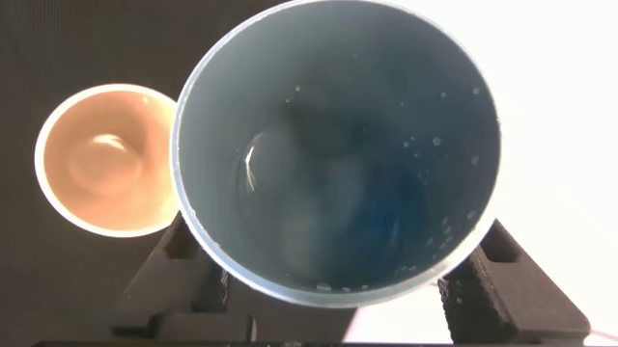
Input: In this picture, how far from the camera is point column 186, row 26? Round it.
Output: Somewhere near 28 cm.
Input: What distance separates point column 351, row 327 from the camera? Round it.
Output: Somewhere near 42 cm.
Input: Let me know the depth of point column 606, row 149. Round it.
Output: The depth is 40 cm.
